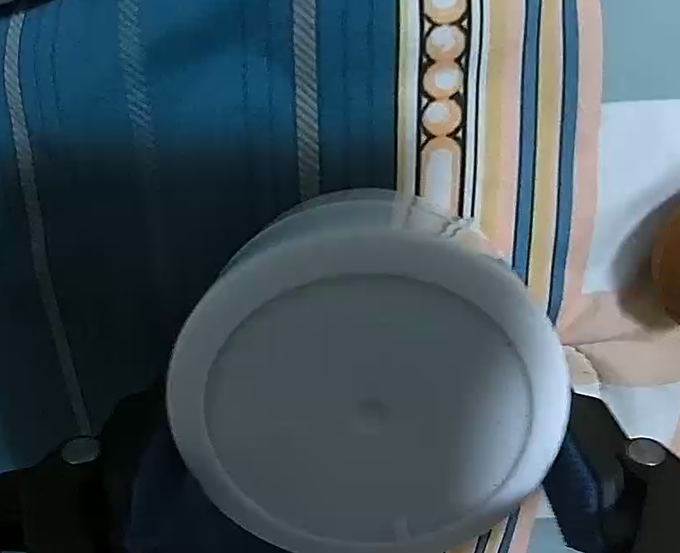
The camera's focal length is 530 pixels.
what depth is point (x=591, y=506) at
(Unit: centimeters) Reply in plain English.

From where the picture was taken, point (x=591, y=506) is about 7.3 centimeters away.

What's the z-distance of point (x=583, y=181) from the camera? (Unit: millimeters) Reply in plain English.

Looking through the camera, point (x=583, y=181) is about 112 millimeters away.

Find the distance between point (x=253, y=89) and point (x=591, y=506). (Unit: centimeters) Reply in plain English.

The Euclidean distance from point (x=253, y=89) to point (x=591, y=506) measures 10.2 centimeters.

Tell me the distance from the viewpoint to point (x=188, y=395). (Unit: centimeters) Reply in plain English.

Relative to the camera, point (x=188, y=395) sits at a depth of 8.3 centimeters.

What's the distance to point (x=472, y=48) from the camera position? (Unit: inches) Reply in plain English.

From where the picture was taken, point (x=472, y=48) is about 4.0 inches away.

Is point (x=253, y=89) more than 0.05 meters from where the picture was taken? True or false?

true

